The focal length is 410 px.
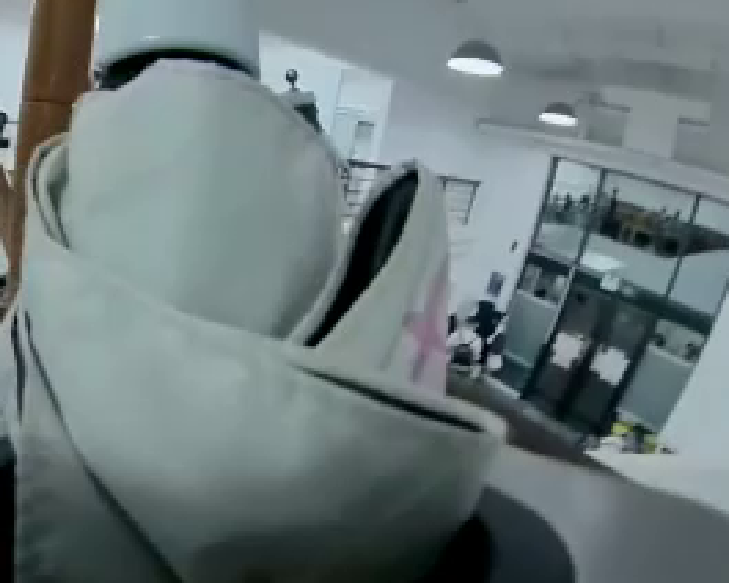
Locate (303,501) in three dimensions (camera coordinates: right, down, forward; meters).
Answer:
(-0.008, 0.036, 0.071)

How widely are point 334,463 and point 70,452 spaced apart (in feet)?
0.15

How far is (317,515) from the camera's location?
72mm

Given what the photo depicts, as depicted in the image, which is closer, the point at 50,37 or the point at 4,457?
the point at 4,457

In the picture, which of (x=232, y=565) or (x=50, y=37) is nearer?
(x=232, y=565)

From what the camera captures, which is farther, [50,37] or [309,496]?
[50,37]

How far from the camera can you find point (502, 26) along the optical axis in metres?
4.27

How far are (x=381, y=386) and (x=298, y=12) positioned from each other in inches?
173.18

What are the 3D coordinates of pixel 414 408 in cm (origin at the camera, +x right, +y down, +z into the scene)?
(0.9, 2.0, 7.6)

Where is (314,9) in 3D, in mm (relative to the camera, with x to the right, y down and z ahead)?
(-309, -2754, 3579)

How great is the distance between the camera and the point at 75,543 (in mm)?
59

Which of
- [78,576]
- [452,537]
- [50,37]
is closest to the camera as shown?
[78,576]

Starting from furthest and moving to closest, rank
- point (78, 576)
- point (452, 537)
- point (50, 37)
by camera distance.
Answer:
point (50, 37)
point (452, 537)
point (78, 576)

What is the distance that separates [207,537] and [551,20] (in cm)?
521.4

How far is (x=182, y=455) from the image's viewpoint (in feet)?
0.21

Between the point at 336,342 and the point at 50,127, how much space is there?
137 millimetres

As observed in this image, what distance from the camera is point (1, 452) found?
60 millimetres

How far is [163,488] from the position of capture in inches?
2.48

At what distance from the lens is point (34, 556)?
0.184 ft

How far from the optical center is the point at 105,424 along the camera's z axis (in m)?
0.06

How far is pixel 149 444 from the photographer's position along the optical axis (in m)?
0.06

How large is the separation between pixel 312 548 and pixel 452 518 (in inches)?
1.05
